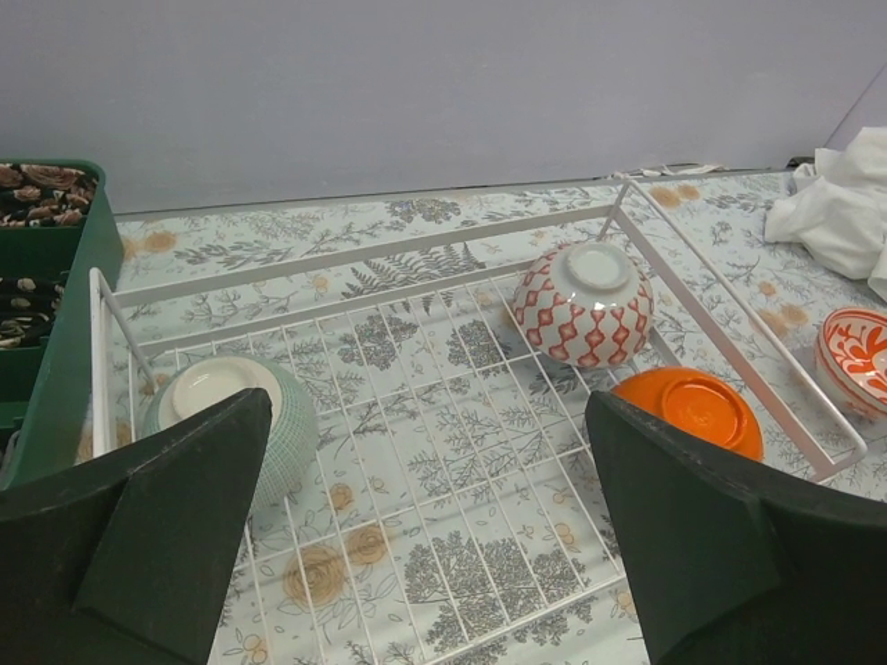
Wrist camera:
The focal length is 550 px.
Can you tell me the distance from the gripper's fingers to the pale green dashed ceramic bowl at [216, 377]? -> 8.4 inches
Can you tell me the distance from the gripper's fingers to the dark green plastic compartment tray at [45, 380]? -> 11.7 inches
